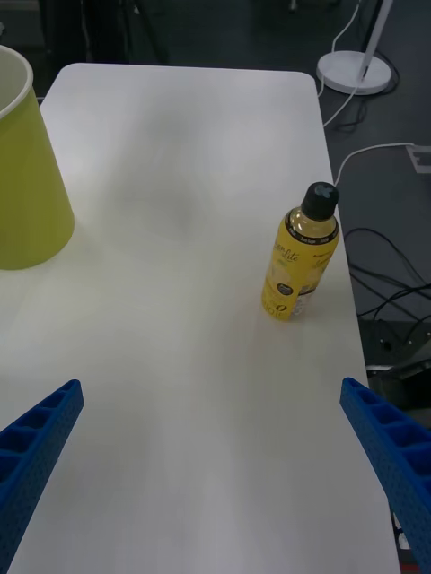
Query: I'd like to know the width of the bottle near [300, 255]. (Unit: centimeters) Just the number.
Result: 5.8
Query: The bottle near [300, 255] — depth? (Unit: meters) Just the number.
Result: 0.347
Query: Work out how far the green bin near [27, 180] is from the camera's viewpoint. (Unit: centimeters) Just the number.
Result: 42.4
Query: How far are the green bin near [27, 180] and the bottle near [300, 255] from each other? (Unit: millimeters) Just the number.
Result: 335
